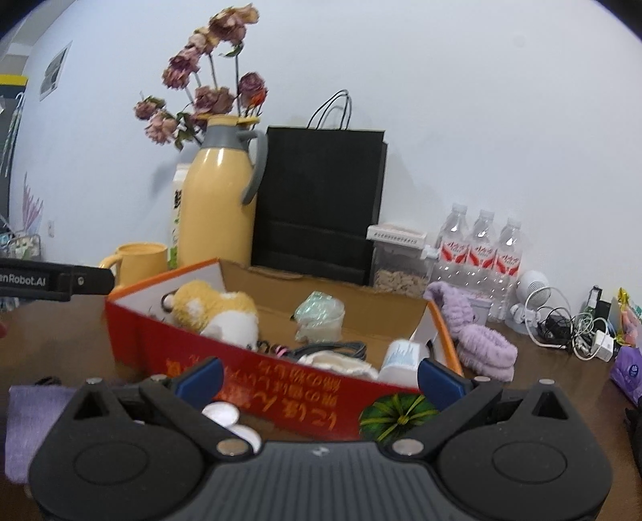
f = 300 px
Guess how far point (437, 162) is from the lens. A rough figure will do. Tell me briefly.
563 mm or so.
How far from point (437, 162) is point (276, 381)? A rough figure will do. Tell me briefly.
Best guess: 565 mm.
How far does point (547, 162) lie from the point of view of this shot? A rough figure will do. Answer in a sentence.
That's 479 mm.
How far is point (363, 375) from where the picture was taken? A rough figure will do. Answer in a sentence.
The camera is 206 mm from point (363, 375).
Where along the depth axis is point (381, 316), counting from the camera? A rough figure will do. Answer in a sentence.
It's 408 mm away.
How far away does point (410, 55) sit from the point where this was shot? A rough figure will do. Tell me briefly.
About 506 mm from the camera.
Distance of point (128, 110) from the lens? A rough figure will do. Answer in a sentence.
It's about 759 mm away.
